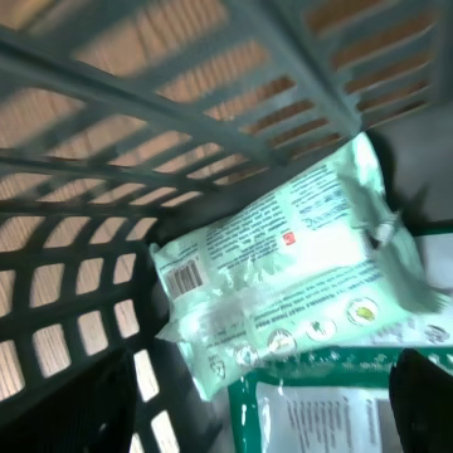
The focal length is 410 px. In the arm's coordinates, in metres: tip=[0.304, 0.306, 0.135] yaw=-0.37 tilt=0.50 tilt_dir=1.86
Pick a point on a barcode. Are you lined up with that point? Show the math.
Barcode: pixel (185, 281)
Going straight down, the gripper lands at: (318, 296)
Offset right in the image ~ -0.063 m
Offset up in the image ~ 0.001 m
Image right, in the arm's axes = (cos(yaw), sin(yaw)) = (cos(-0.37), sin(-0.37)) = (0.932, -0.362)
Image up, in the arm's axes = (-sin(yaw), cos(yaw)) = (0.362, 0.932)
Move = offset right * image right + offset up * image up = -0.063 * (0.932, -0.362) + 0.001 * (0.362, 0.932) = (-0.058, 0.024) m
Target = tip + move = (0.304, 0.306) + (-0.058, 0.024) = (0.246, 0.330) m
Distance to move = sqrt((-0.058)**2 + 0.024**2) = 0.063 m
Lined up (within 0.02 m)? 0.063 >= 0.02, so no
